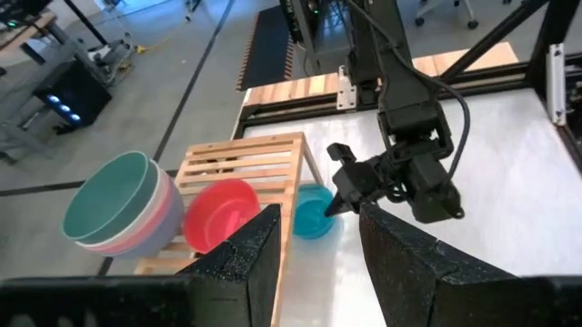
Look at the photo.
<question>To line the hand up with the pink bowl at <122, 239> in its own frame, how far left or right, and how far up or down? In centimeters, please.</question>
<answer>24.0 cm to the left / 16.9 cm down</answer>
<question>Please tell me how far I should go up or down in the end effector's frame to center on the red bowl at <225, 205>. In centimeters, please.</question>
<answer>15.6 cm down</answer>
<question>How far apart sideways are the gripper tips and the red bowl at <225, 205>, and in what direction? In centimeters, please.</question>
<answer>11.7 cm to the left</answer>
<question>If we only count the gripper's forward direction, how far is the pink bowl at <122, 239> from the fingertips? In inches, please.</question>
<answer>9.3 in</answer>
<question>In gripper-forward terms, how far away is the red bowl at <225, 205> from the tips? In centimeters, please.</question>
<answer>30.9 cm</answer>
